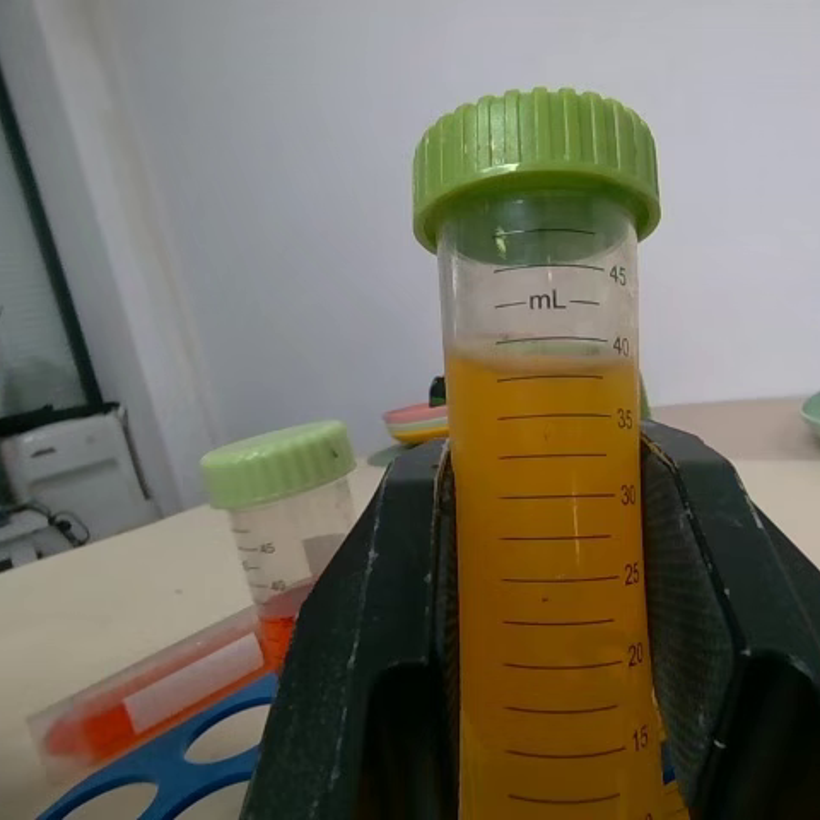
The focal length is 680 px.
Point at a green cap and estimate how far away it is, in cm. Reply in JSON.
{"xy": [538, 137], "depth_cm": 7.8}
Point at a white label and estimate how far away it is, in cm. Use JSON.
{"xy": [238, 658], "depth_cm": 28.7}
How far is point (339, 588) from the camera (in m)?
0.066
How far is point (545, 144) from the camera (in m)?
0.078
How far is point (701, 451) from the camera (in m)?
0.082
